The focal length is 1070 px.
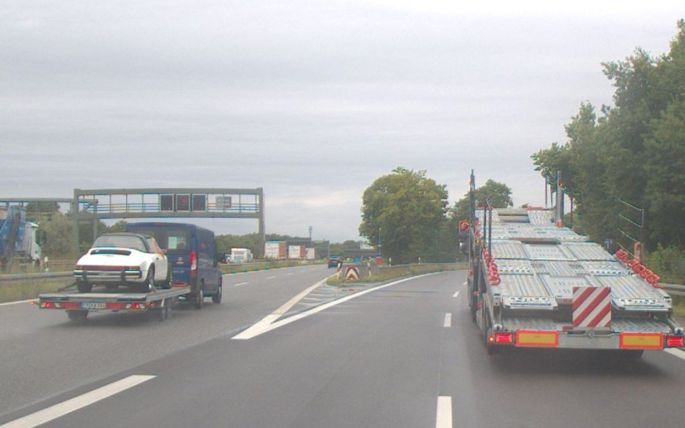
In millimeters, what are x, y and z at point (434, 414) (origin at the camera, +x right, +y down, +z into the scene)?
(903, 1866, 10357)

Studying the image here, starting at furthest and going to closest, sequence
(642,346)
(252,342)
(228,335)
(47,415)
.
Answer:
1. (228,335)
2. (252,342)
3. (642,346)
4. (47,415)

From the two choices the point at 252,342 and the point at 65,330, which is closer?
the point at 252,342

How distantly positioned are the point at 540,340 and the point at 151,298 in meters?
11.4

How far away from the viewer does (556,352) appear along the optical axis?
43.5ft

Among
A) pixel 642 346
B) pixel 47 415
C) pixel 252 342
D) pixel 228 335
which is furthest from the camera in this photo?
pixel 228 335

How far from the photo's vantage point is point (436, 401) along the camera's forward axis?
38.0ft

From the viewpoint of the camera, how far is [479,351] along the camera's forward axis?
522 inches

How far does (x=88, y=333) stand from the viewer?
2080 centimetres

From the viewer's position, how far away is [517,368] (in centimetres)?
1344

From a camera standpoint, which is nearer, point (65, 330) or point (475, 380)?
point (475, 380)

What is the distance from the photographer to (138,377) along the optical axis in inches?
531

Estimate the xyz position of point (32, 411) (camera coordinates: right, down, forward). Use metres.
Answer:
(-3.07, 1.87, 10.78)

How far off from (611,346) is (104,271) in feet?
39.9

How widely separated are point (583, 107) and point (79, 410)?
7011 centimetres

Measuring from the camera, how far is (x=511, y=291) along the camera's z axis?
525 inches

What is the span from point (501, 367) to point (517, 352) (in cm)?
109

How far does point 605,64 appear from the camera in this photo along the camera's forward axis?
57494mm

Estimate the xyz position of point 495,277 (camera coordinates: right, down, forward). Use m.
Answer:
(2.28, 0.91, 15.84)

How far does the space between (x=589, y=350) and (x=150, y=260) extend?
13.1 m

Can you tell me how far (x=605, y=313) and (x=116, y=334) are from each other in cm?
1114

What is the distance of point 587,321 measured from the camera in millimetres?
13089

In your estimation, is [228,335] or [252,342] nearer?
[252,342]
